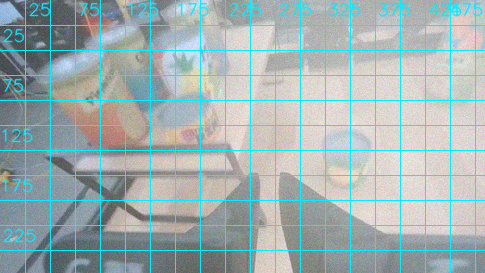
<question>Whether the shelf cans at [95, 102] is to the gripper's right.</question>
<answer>no</answer>
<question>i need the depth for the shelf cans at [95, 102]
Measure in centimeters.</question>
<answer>24.0 cm</answer>
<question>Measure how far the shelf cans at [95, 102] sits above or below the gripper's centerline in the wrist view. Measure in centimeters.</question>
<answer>0.7 cm up</answer>
